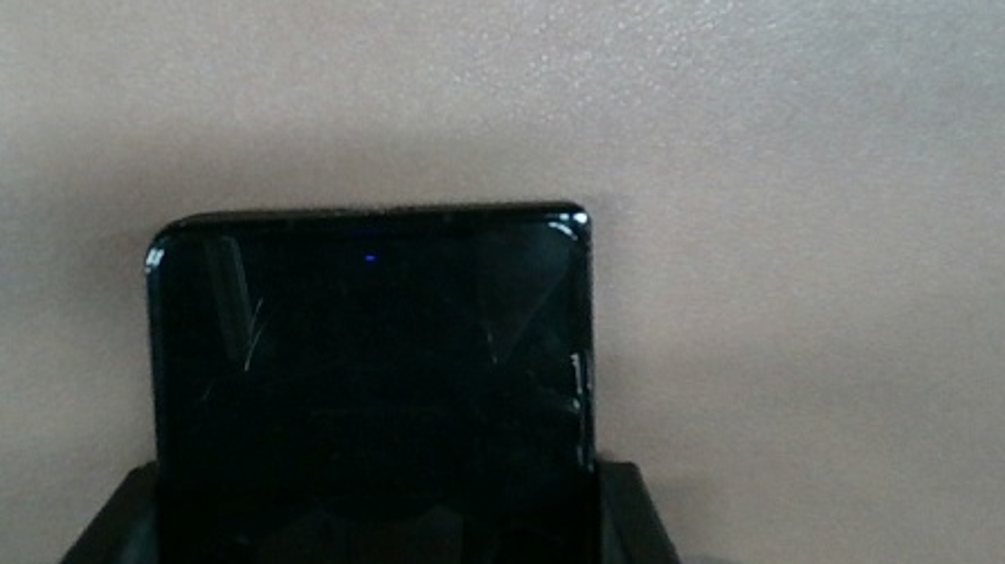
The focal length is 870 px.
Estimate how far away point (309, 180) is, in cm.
14.7
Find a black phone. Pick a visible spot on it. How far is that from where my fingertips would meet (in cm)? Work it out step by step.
Where the fingertips would meet: pixel (386, 496), depth ≈ 16.4 cm
Black phone: pixel (376, 376), depth ≈ 14.1 cm
Ahead = object depth − fingertip depth = 14.1 − 16.4 = -2.3 cm
Right of the fingertips ≈ 0.0 cm
Down from the fingertips ≈ -2.8 cm
Straight-line distance = √(ahead² + right² + down²) = √((-2.3)² + 0.0² + (-2.8)²) = 3.6 cm
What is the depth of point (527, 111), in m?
0.15
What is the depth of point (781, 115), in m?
0.15
